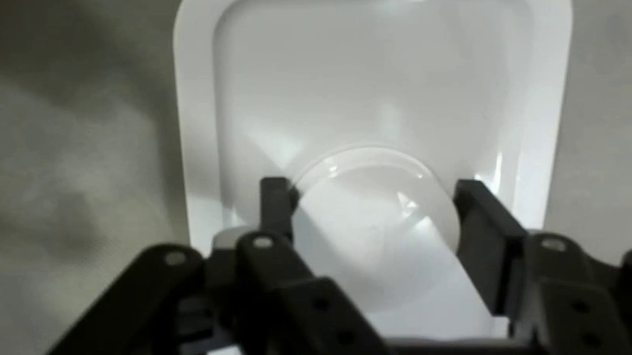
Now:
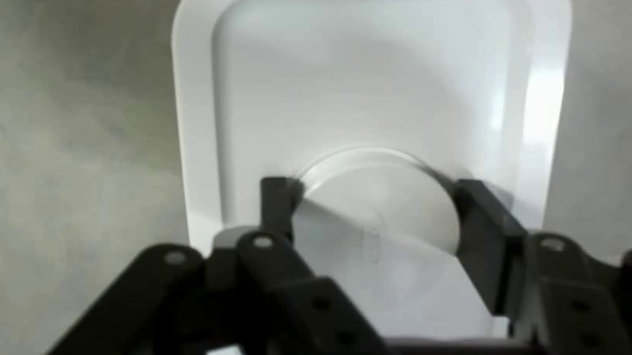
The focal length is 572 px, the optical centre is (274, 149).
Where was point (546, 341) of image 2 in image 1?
on the gripper
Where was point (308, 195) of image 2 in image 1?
moved
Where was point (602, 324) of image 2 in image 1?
on the gripper
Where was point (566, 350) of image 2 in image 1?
on the gripper
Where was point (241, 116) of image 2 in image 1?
moved
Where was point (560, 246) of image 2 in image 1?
on the gripper
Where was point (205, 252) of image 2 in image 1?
moved
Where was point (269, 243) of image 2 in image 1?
on the gripper
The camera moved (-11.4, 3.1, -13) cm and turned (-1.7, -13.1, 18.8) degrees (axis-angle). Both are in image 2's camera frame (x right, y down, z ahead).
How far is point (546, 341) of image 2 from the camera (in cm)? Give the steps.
Match in image 1: it moves with the camera, so can't triangulate
Depth by eye: about 9.0 cm
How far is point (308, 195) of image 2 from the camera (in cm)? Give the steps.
Match in image 1: it moved, so can't triangulate
Depth by eye: about 16.7 cm
